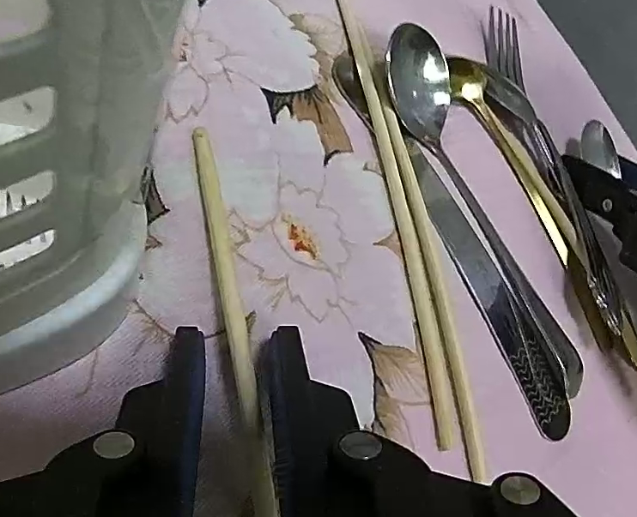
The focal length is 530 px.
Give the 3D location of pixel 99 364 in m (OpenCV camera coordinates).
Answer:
(-0.054, 0.028, 0.123)

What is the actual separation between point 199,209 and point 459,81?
147 millimetres

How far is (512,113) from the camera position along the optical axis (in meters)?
0.236

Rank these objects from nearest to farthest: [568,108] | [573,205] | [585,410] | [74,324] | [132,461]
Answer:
1. [132,461]
2. [74,324]
3. [585,410]
4. [573,205]
5. [568,108]

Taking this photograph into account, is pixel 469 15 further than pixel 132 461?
Yes

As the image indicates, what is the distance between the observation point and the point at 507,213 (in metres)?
0.219

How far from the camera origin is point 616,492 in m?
0.183

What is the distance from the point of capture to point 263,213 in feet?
0.532

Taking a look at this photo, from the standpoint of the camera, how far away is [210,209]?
154 mm

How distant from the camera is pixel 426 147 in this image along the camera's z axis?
0.706 ft

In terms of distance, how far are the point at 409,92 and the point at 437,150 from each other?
0.028m

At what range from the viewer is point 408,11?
0.837 feet

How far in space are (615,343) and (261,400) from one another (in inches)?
6.69

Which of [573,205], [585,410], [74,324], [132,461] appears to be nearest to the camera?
[132,461]

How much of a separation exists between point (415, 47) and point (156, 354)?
16.0 centimetres

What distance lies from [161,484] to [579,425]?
17.6 cm

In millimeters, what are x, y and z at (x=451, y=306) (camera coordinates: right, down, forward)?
(48, 17, 184)

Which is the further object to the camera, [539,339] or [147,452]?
[539,339]

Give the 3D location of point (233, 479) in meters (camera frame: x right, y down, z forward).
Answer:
(-0.020, 0.057, 0.125)

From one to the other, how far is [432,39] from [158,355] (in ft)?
0.564

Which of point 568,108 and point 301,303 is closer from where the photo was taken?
point 301,303

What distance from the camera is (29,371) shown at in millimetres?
109

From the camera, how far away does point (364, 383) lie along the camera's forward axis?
153 millimetres
